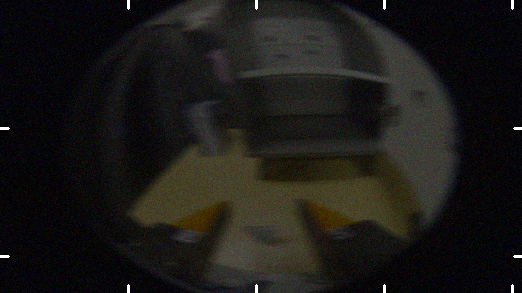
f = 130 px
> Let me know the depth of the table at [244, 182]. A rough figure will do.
about 0.41 m
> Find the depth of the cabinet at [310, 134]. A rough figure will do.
about 0.36 m
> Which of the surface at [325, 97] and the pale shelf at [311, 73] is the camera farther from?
the surface at [325, 97]
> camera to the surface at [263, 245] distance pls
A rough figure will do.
about 0.22 m
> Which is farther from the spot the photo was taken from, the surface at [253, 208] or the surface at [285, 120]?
the surface at [285, 120]
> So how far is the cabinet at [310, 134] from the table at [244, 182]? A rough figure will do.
about 0.26 m
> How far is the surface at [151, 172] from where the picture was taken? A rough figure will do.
about 0.65 m
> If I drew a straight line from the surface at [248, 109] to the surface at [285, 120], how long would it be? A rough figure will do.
about 0.22 m
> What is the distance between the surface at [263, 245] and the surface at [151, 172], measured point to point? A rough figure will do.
about 0.89 m
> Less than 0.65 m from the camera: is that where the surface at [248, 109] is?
yes
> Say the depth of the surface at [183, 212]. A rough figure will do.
about 0.32 m
